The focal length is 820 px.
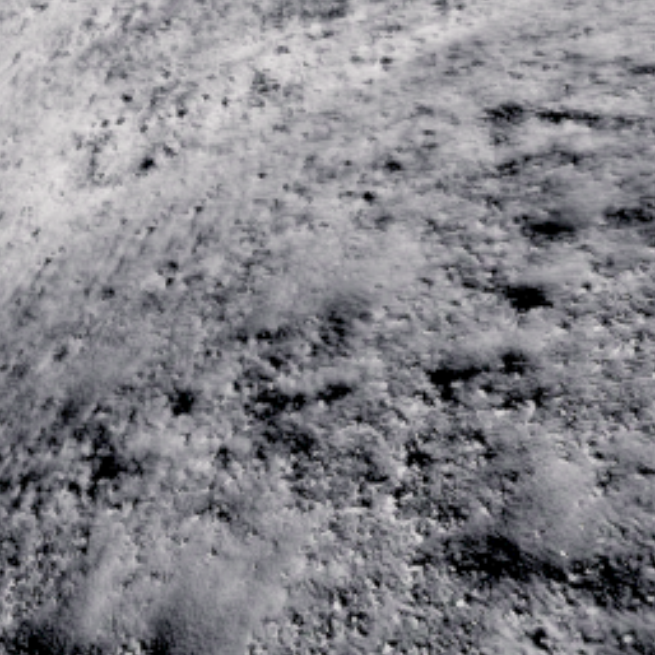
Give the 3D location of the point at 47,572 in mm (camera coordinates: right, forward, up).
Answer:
(-2447, 7969, -2232)

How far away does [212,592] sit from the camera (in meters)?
6.28

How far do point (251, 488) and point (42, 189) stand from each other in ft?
61.2

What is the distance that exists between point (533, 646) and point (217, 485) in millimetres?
3884

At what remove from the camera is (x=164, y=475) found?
8240 millimetres

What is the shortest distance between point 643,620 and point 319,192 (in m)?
9.82

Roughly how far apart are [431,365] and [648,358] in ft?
6.88

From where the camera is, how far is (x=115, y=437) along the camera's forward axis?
9.62m

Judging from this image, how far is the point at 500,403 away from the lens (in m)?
6.12

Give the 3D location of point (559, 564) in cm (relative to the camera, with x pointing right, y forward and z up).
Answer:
(136, 455, -138)

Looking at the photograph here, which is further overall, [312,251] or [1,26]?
[1,26]

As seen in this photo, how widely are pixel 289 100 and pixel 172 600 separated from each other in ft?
44.5

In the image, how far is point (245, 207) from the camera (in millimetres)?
14283

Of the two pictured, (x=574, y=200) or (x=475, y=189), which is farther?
(x=475, y=189)

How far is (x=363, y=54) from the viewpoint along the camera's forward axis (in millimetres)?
17641

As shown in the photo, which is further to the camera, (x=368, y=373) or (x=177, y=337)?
(x=177, y=337)

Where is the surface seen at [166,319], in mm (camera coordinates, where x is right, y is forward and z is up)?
(-2106, 11994, 90)

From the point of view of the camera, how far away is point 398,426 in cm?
665

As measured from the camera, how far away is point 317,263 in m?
10.7

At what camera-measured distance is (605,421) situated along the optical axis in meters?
5.28

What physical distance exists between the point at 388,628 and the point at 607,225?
14.3 ft

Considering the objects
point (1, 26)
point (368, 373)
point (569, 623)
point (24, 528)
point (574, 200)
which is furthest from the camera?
point (1, 26)

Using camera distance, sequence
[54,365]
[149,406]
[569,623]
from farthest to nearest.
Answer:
1. [54,365]
2. [149,406]
3. [569,623]
